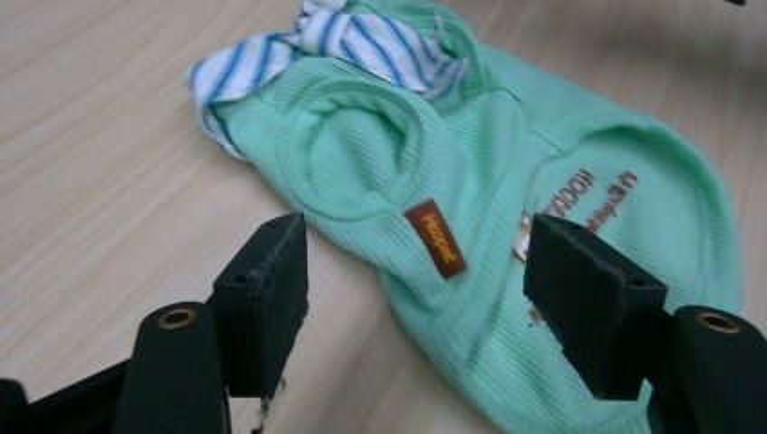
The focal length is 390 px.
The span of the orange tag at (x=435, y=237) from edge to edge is 0.4 inches.
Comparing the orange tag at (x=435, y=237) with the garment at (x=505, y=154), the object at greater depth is the garment.
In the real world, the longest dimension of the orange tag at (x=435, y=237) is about 1.2 inches.
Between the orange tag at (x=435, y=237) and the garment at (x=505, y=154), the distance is 2.2 inches.
